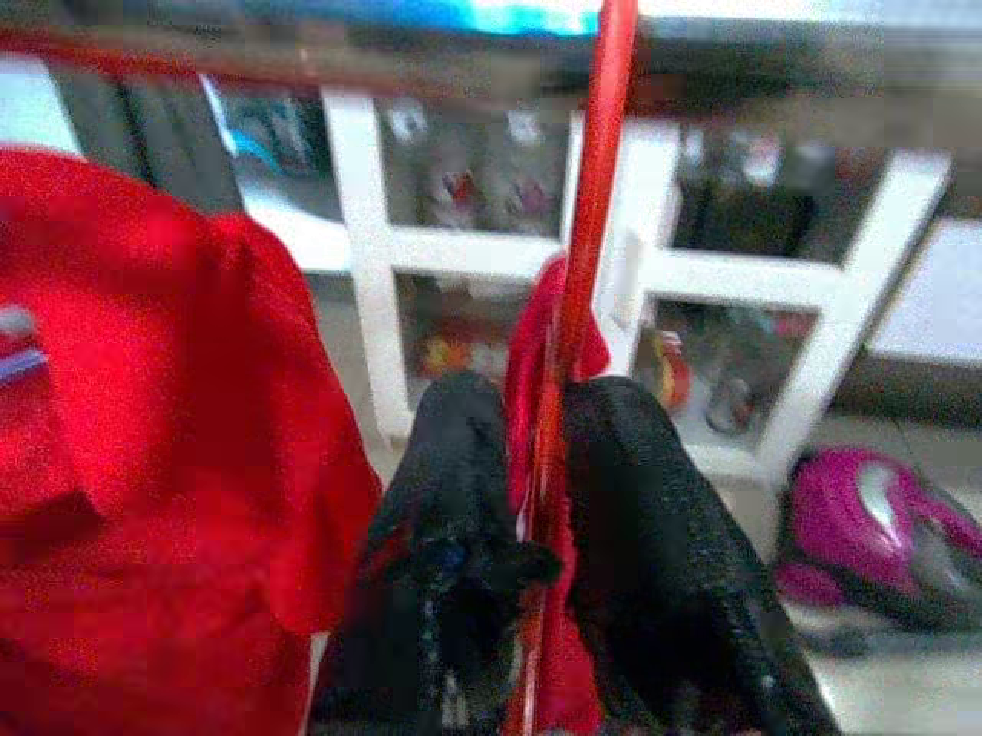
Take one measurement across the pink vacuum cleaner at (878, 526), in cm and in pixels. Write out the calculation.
Real span ≈ 26.6 cm
Edges: (878, 454), (878, 652)
Apparent span = 652 - 454 = 198 px
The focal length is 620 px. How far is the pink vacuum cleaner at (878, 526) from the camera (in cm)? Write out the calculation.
Distance from the camera = focal length · real span / apparent span = 620 · 26.6 / 198 = 83.3 cm
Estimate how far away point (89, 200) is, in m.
0.236
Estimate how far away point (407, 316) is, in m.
0.923
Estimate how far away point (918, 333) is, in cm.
78.0
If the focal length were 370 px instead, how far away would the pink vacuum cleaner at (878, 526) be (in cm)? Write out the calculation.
Distance from the camera = focal length · real span / apparent span = 370 · 26.6 / 198 = 49.7 cm
